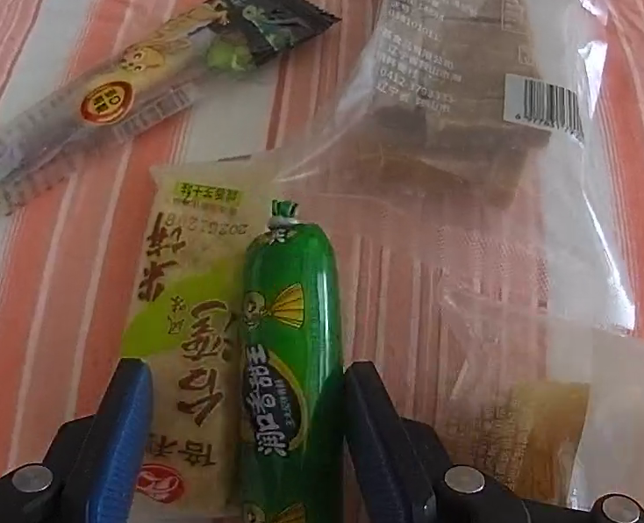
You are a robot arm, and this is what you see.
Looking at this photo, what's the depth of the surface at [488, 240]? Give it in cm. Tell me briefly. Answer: It's 14.8 centimeters away.
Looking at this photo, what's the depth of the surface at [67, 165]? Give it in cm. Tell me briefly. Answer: It's 15.3 centimeters away.
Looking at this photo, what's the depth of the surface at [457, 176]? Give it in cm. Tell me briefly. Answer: It's 13.7 centimeters away.
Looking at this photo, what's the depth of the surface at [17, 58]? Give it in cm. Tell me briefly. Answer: It's 17.9 centimeters away.
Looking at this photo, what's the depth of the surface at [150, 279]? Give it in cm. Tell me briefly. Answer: It's 13.1 centimeters away.
